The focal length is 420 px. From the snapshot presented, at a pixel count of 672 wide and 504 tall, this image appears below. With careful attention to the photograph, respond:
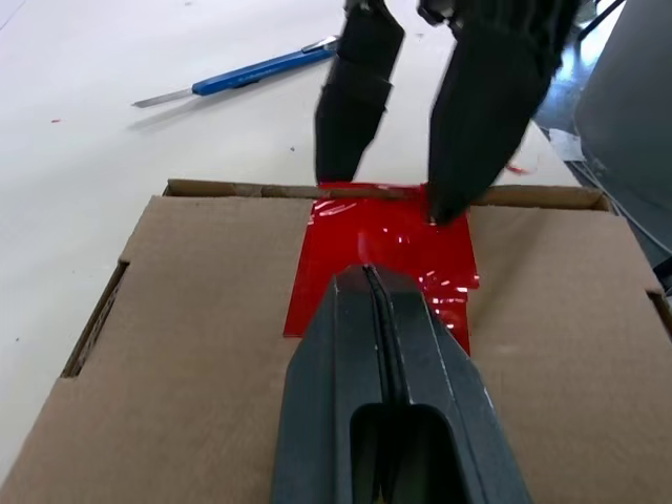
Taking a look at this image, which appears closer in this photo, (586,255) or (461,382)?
(461,382)

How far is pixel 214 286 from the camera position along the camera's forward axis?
0.11 meters

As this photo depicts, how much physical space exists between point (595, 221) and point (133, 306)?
134 mm

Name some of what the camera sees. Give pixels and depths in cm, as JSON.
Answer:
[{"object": "blue cutter", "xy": [252, 71], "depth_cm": 28.6}]

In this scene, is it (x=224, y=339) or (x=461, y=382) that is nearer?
(x=461, y=382)

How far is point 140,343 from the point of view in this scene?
102mm

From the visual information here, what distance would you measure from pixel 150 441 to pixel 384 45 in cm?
16.2

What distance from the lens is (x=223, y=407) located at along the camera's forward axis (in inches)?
3.56

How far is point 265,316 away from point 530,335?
6.6 cm

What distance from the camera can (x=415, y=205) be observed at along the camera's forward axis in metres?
0.12

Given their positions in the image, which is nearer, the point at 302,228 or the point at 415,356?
the point at 415,356

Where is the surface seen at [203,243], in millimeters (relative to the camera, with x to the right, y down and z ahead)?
(-39, -3, 121)

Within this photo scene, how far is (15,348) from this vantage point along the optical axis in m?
0.16

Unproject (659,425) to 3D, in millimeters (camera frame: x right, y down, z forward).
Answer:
(69, 36, 86)

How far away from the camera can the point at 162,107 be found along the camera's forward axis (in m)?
0.27

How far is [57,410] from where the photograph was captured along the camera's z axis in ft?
0.30

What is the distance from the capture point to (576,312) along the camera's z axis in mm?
104

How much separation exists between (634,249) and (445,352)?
0.09 meters
